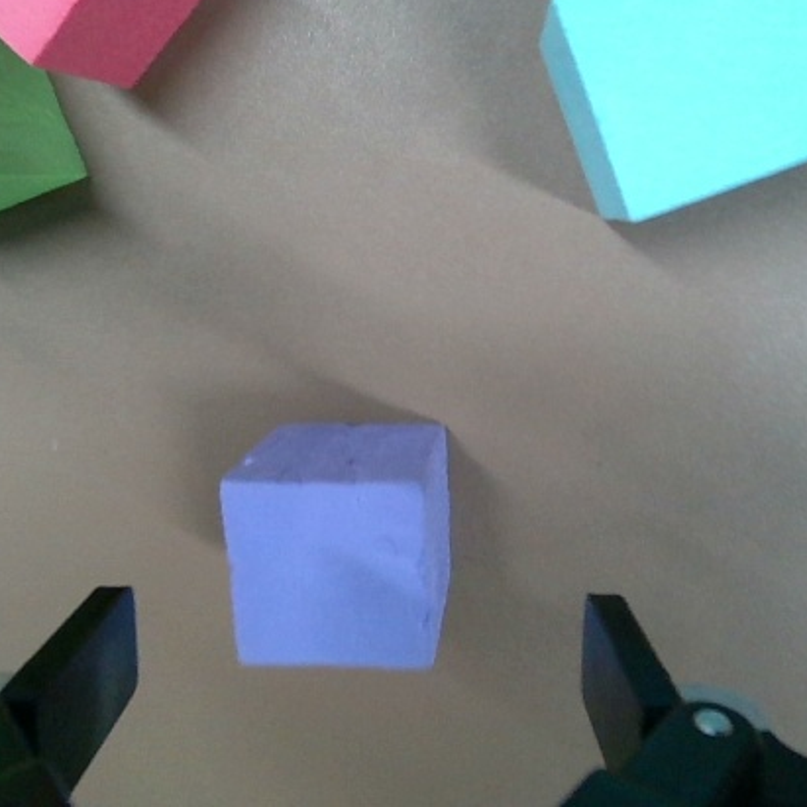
Q: My fingers vs the loose purple cube at (336,542): how far apart, left to right (millimeters)? No need to be exact.
A: left by 11 mm
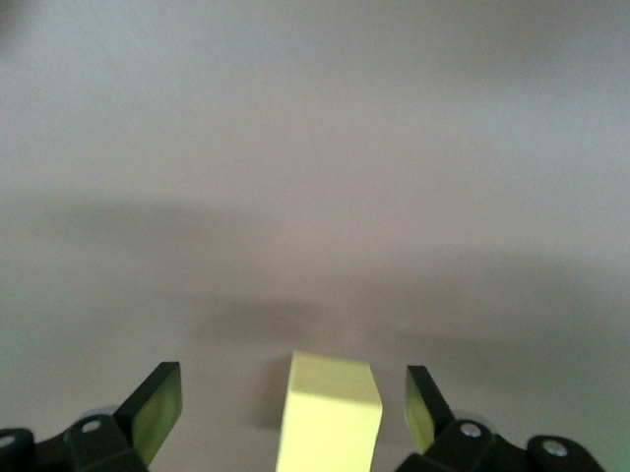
Q: My fingers vs the yellow block at (329,413): how far apart, left to right (millimeters)? No need to be exact.
A: right by 17 mm
